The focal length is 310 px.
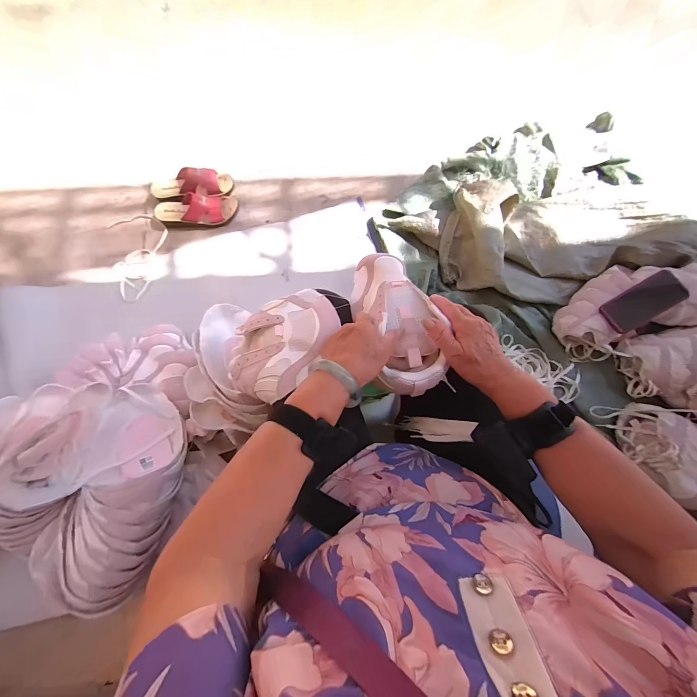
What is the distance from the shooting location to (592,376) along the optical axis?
82.2 centimetres

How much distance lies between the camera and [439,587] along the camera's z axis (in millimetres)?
208

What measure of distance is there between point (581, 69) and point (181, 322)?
1.457 meters

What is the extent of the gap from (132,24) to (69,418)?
1589mm

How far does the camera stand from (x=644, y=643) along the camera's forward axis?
0.178m

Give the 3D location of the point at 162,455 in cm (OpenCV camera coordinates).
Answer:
(-36.0, 20.6, 60.7)

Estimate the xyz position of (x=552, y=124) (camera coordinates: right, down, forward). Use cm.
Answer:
(71.8, -78.5, 110.5)

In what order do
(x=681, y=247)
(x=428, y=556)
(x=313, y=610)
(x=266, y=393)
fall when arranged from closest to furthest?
1. (x=313, y=610)
2. (x=428, y=556)
3. (x=266, y=393)
4. (x=681, y=247)

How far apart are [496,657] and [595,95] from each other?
1434 millimetres

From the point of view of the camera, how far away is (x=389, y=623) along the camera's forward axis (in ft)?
0.613

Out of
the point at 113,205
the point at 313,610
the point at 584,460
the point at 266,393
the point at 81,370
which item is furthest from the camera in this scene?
the point at 113,205

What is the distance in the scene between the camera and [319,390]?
1.000ft

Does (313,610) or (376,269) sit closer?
(313,610)

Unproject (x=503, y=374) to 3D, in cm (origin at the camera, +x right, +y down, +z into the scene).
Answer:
(17.0, 2.9, 34.4)

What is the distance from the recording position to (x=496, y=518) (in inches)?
10.78

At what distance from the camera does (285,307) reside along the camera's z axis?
0.435m

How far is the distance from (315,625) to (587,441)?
283 millimetres

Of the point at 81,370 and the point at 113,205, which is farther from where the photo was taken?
the point at 113,205

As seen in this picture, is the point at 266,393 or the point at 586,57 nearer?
the point at 266,393

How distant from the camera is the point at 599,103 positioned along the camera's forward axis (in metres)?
0.973

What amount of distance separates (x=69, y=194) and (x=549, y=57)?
158.2cm

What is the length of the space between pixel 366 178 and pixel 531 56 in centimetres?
77.2

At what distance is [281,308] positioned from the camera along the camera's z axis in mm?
437
